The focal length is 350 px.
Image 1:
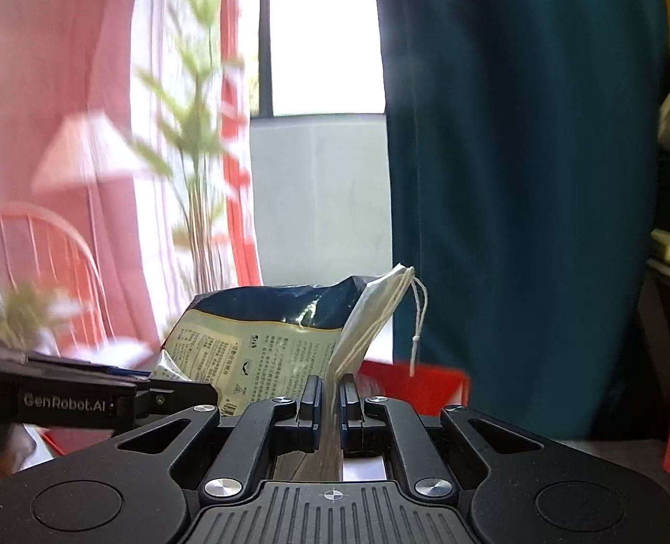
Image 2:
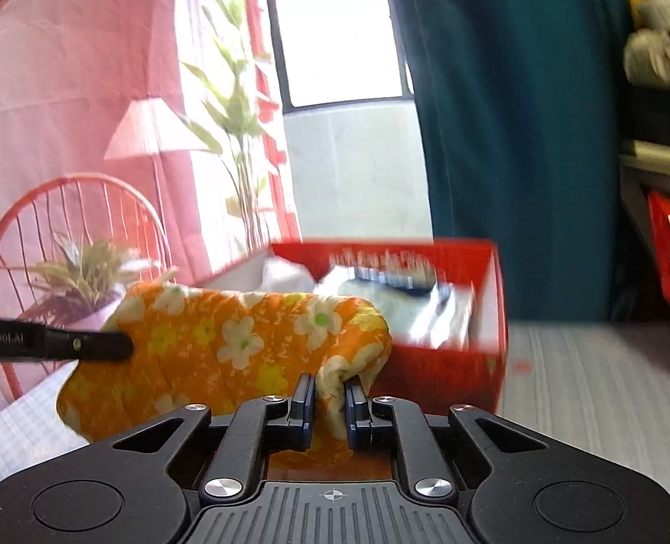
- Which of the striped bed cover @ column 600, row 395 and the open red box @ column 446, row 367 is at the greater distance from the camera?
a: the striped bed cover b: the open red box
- a: the striped bed cover
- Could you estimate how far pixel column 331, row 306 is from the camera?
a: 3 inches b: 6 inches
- b: 6 inches
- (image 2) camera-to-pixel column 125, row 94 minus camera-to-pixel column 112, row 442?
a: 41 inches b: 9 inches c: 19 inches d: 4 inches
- c: 19 inches
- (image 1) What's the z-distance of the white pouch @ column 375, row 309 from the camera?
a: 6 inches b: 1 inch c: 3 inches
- a: 6 inches
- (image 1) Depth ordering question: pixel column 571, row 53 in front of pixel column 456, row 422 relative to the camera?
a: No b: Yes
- a: No
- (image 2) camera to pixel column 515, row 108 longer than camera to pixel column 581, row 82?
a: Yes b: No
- a: Yes
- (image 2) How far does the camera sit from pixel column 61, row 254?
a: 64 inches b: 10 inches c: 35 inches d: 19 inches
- d: 19 inches
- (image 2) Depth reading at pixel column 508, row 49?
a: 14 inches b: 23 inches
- a: 14 inches
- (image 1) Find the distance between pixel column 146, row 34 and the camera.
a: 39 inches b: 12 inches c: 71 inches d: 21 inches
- d: 21 inches
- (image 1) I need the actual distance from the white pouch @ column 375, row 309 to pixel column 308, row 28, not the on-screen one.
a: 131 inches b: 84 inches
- b: 84 inches
